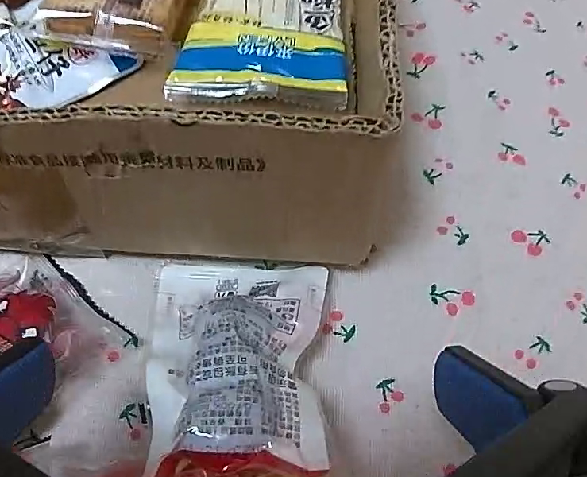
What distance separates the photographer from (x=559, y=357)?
0.20 m

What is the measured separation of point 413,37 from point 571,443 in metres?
0.25

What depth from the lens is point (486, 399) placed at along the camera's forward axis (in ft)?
0.37

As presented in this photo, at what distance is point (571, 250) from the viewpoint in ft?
0.75

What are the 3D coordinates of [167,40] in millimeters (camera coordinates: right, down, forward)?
(-52, -82, 232)

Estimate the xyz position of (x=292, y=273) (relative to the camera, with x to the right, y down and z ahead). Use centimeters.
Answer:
(0.0, 1.3, 21.6)

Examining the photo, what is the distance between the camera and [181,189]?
173 mm

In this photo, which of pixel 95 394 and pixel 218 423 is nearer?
pixel 218 423

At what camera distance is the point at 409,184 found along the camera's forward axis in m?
0.24

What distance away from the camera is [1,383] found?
0.343 ft

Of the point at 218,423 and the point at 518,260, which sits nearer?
the point at 218,423

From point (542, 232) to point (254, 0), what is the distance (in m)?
0.16

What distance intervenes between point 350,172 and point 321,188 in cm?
1.1

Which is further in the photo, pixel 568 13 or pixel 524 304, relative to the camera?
pixel 568 13

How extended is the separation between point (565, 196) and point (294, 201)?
13.5 centimetres

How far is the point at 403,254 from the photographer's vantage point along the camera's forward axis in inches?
8.78

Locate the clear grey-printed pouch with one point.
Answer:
(240,365)

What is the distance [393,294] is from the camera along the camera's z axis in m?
0.21
